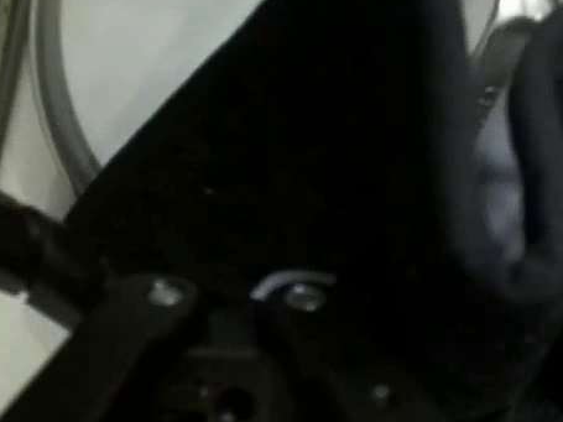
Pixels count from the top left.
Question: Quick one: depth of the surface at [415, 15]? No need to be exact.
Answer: 0.13 meters

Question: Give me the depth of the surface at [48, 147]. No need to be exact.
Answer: 0.22 meters

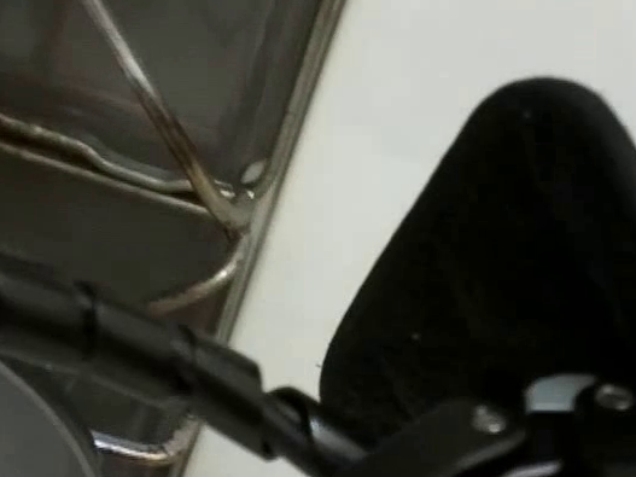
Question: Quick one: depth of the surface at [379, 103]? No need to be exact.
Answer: 0.35 meters

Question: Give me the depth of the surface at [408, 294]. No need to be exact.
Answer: 0.17 meters

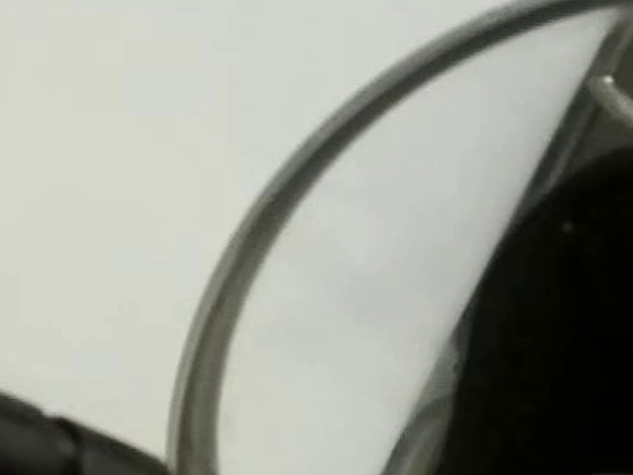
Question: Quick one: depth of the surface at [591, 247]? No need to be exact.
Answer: 0.16 meters

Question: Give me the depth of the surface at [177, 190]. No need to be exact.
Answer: 0.35 meters

